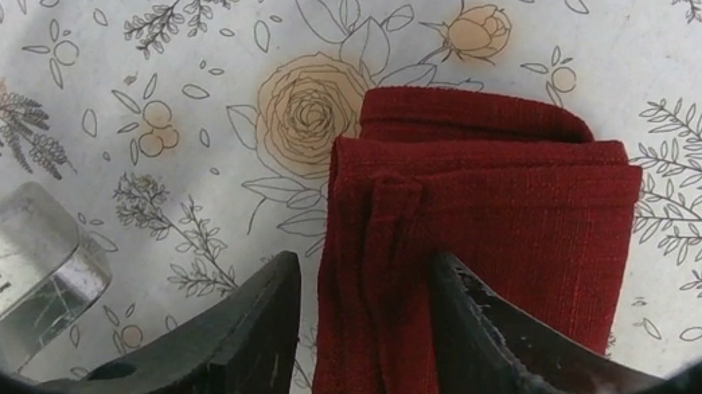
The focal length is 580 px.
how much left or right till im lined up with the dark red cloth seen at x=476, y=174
Estimate: 29mm right.
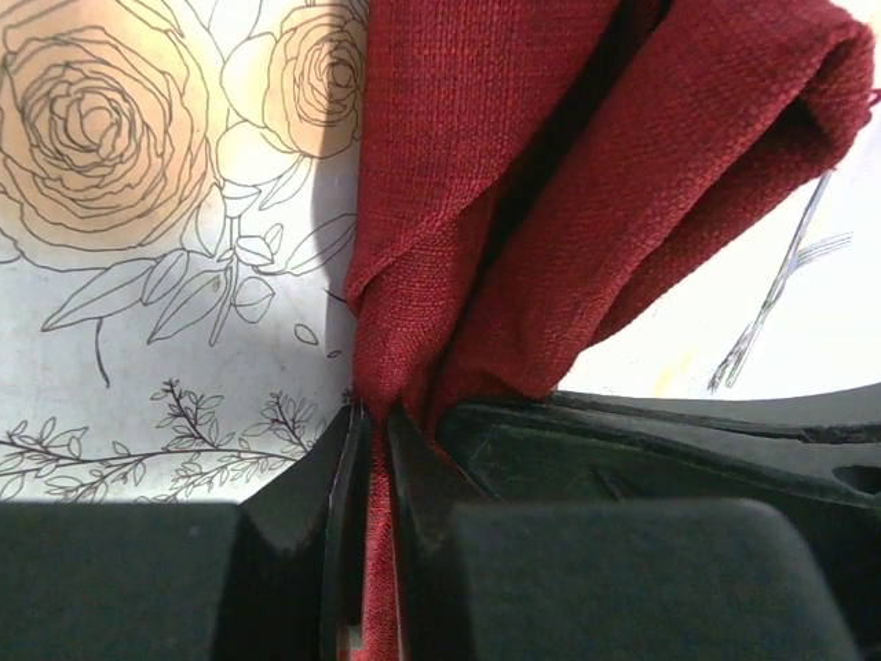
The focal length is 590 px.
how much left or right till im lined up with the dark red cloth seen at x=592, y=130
Estimate: 42mm right.
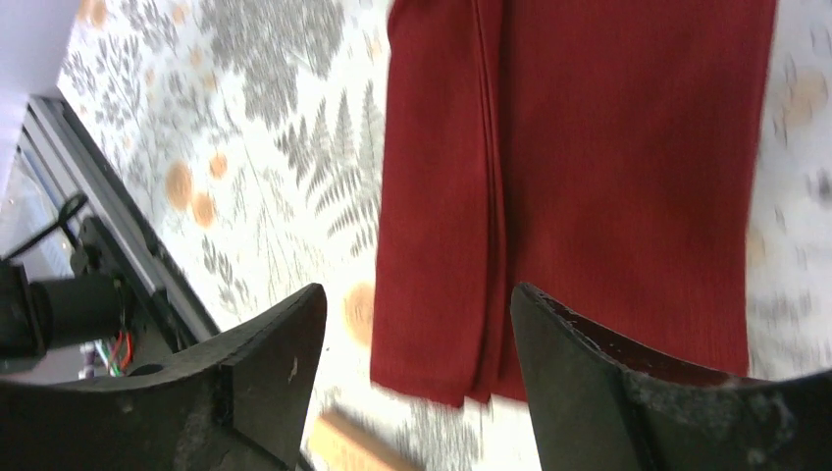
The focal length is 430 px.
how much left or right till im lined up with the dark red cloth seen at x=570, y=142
Estimate: 69mm right.
